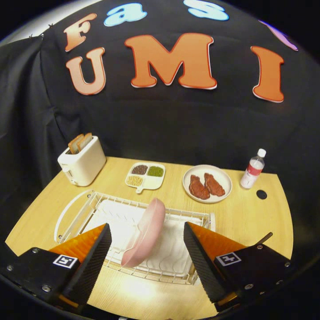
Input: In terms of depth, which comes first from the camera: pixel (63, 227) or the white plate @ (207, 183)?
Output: Pixel (63, 227) is nearer the lens.
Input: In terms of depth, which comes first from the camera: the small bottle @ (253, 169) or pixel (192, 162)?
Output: The small bottle @ (253, 169) is nearer the lens.
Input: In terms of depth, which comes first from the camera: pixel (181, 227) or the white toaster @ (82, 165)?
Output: Pixel (181, 227) is nearer the lens.
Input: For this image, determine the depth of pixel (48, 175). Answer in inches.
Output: I'd estimate 34.0 inches.
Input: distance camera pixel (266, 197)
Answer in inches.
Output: About 17.8 inches from the camera.
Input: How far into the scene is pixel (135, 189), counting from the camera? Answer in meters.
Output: Close to 0.548 meters.
